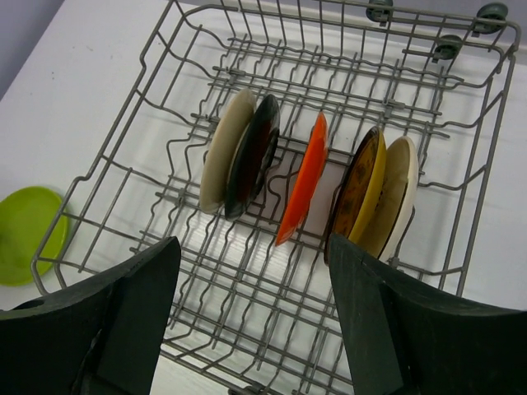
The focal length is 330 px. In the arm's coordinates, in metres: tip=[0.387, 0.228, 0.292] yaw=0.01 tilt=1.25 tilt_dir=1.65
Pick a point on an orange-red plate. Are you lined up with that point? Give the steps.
Orange-red plate: at (311, 166)
Going straight down, the gripper lands at: (307, 291)
Gap right in the image: about 0.021 m
Gap up in the image: about 0.094 m
Image right, in the arm's axes = (cos(yaw), sin(yaw)) = (cos(0.01), sin(0.01)) = (1.000, 0.010)
Image up, in the arm's axes = (-sin(yaw), cos(yaw)) = (-0.010, 1.000)
Move = gap right * image right + gap up * image up = 0.021 * (1.000, 0.010) + 0.094 * (-0.010, 1.000) = (0.020, 0.094) m
Target = tip + move = (0.387, 0.228) + (0.020, 0.094) = (0.407, 0.322) m
Length of the move = sqrt(0.020^2 + 0.094^2) = 0.096 m
Lined up (within 0.02 m)? 0.096 >= 0.02, so no
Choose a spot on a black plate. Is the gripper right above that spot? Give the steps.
Black plate: at (253, 160)
Going straight down, the gripper lands at: (307, 291)
Gap right in the image: about -0.034 m
Gap up in the image: about 0.112 m
Image right, in the arm's axes = (cos(yaw), sin(yaw)) = (cos(0.01), sin(0.01)) = (1.000, 0.010)
Image up, in the arm's axes = (-sin(yaw), cos(yaw)) = (-0.010, 1.000)
Move = gap right * image right + gap up * image up = -0.034 * (1.000, 0.010) + 0.112 * (-0.010, 1.000) = (-0.035, 0.112) m
Target = tip + move = (0.387, 0.228) + (-0.035, 0.112) = (0.352, 0.340) m
Length of the move = sqrt((-0.035)^2 + 0.112^2) = 0.117 m
Lined up (within 0.02 m)? 0.117 >= 0.02, so no
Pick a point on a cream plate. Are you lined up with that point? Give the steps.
Cream plate: at (236, 118)
Going straight down, the gripper lands at: (307, 291)
Gap right in the image: about -0.047 m
Gap up in the image: about 0.152 m
Image right, in the arm's axes = (cos(yaw), sin(yaw)) = (cos(0.01), sin(0.01)) = (1.000, 0.010)
Image up, in the arm's axes = (-sin(yaw), cos(yaw)) = (-0.010, 1.000)
Move = gap right * image right + gap up * image up = -0.047 * (1.000, 0.010) + 0.152 * (-0.010, 1.000) = (-0.049, 0.152) m
Target = tip + move = (0.387, 0.228) + (-0.049, 0.152) = (0.338, 0.380) m
Length of the move = sqrt((-0.049)^2 + 0.152^2) = 0.160 m
Lined up (within 0.02 m)? 0.160 >= 0.02, so no
